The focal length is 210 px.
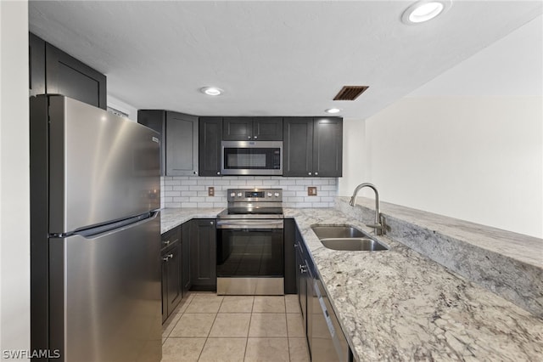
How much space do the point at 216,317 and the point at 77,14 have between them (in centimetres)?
243

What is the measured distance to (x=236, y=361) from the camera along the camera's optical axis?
1606 mm

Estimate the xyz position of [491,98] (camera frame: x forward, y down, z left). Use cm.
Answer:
(304, -117, -314)

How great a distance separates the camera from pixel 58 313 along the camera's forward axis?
0.82 m

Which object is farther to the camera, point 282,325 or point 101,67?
point 282,325

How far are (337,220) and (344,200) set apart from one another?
546 mm

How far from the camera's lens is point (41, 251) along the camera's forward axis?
2.66 feet

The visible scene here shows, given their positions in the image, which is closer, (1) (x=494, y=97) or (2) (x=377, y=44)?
(2) (x=377, y=44)

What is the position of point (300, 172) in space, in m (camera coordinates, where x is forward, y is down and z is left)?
(2.84, -0.12, -0.39)

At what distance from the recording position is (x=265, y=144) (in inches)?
110

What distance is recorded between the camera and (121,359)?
42.4 inches

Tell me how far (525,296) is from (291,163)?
7.44ft

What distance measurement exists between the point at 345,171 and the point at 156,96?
2.49 m

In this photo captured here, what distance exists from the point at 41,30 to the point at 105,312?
1.45m

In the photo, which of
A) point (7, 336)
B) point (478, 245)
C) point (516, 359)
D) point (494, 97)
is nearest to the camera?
point (516, 359)

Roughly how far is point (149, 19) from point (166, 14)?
0.10 meters

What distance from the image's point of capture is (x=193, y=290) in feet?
8.38

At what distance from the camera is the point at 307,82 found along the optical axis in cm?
175

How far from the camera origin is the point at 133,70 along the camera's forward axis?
155cm

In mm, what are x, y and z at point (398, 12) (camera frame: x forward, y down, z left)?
(964, -762, -574)

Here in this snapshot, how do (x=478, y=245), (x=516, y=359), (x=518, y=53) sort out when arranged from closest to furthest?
(x=516, y=359), (x=478, y=245), (x=518, y=53)

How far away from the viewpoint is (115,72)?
159 cm

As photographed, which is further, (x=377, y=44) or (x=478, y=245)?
(x=377, y=44)
